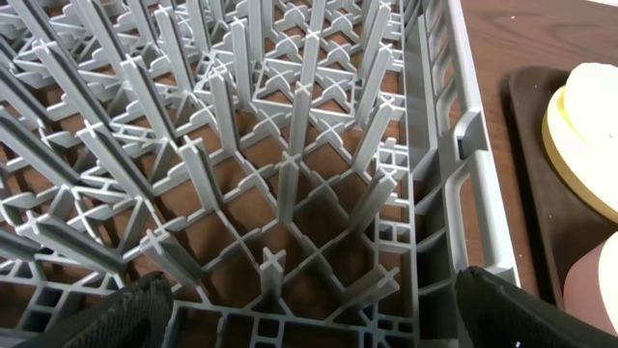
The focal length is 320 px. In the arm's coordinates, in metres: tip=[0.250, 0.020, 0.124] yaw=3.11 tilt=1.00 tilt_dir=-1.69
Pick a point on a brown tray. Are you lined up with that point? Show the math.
Brown tray: pixel (567, 227)
Where the gripper would land if it went straight down: (284, 323)
Gap right in the image ≈ 0.240 m
Gap up in the image ≈ 0.080 m
Image right, in the arm's axes = (cos(yaw), sin(yaw)) = (cos(3.11), sin(3.11)) = (-1.000, 0.032)
Image up, in the arm's axes = (-sin(yaw), cos(yaw)) = (-0.032, -1.000)
Move = gap right × image right + gap up × image up = 0.240 × (-1.000, 0.032) + 0.080 × (-0.032, -1.000) = (-0.243, -0.072) m
Goal = tip + move = (0.250, 0.020) + (-0.243, -0.072) = (0.007, -0.052) m
Length of the move = √((-0.243)² + (-0.072)²) = 0.253 m
Lined up (within 0.02 m)? 0.253 ≥ 0.02, so no
